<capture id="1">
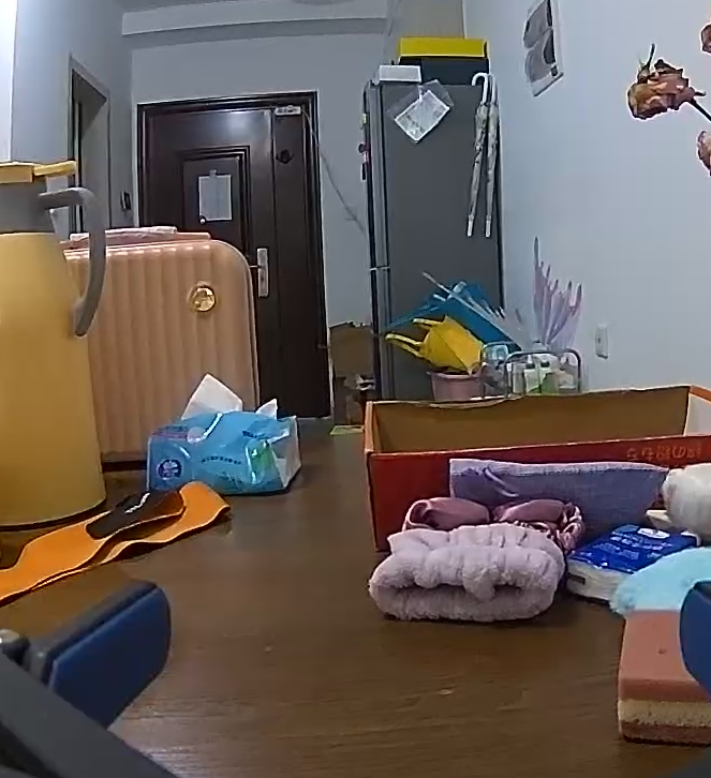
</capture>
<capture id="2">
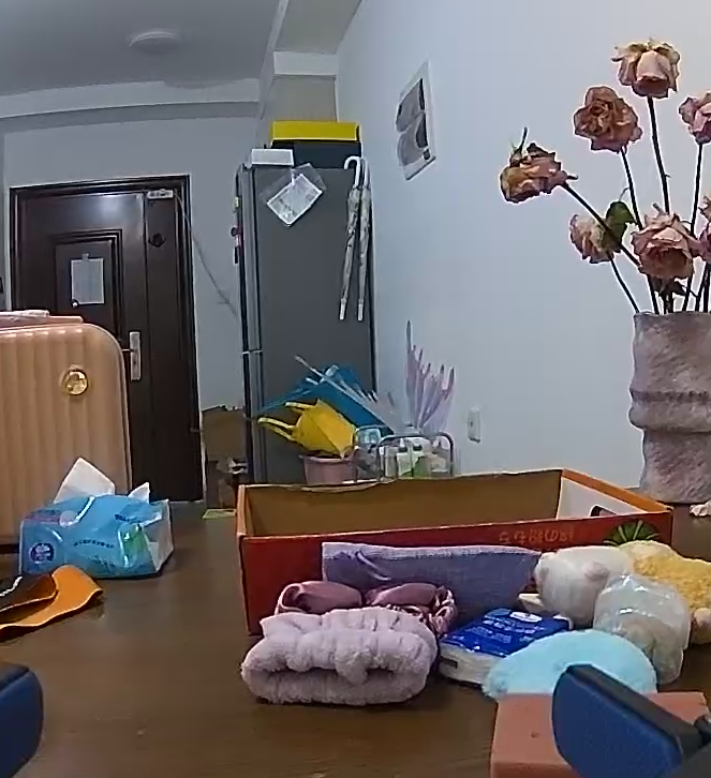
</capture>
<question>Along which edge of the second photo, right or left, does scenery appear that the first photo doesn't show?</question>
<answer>right</answer>
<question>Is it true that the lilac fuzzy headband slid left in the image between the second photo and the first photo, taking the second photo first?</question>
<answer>no</answer>
